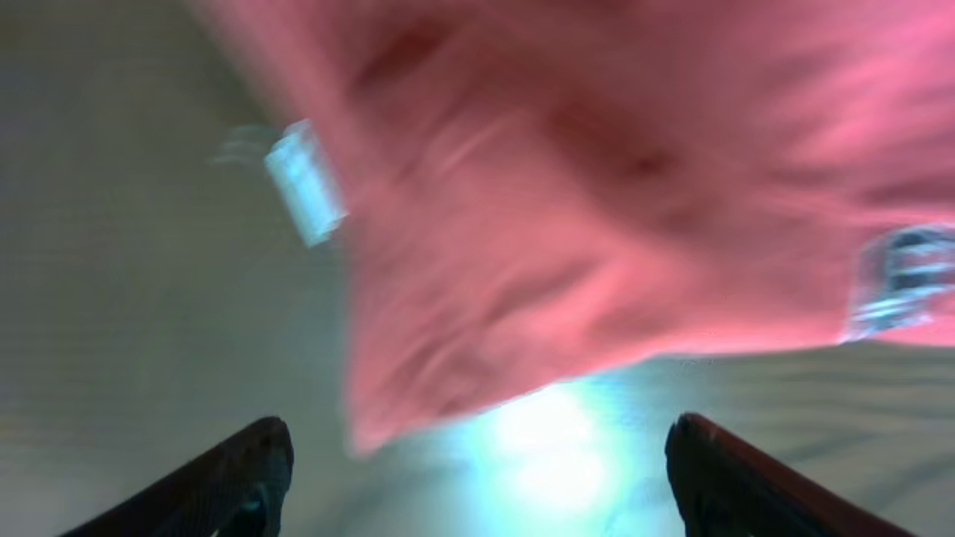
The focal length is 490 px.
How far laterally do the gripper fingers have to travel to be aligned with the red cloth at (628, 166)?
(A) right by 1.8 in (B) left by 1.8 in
A
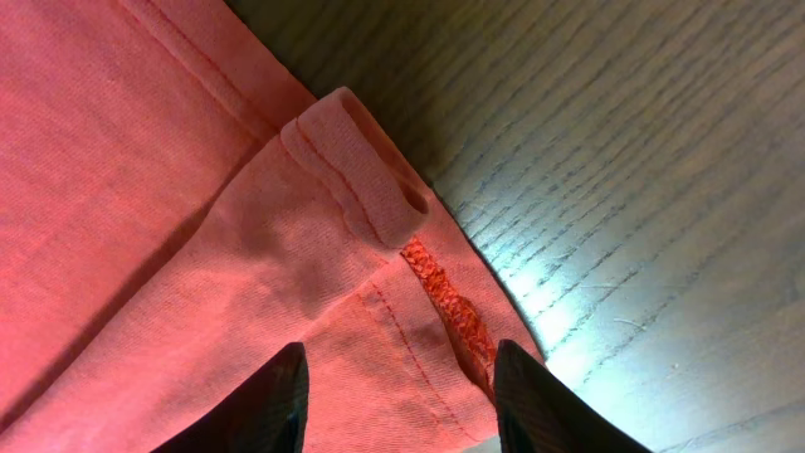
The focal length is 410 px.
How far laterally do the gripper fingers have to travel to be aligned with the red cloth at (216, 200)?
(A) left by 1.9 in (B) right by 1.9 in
A
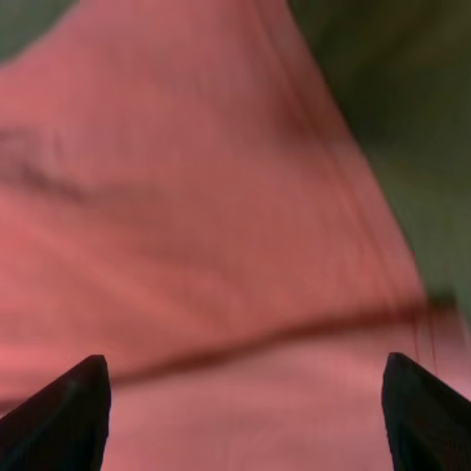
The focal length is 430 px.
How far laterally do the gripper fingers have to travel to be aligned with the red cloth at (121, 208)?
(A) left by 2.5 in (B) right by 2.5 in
A
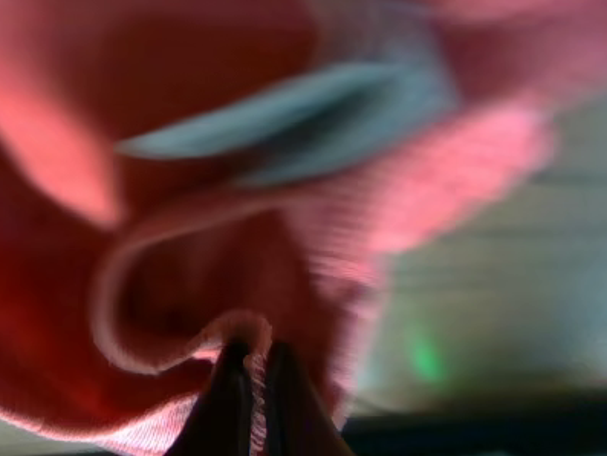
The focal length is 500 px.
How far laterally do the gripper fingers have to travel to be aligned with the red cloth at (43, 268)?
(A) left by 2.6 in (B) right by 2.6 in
A
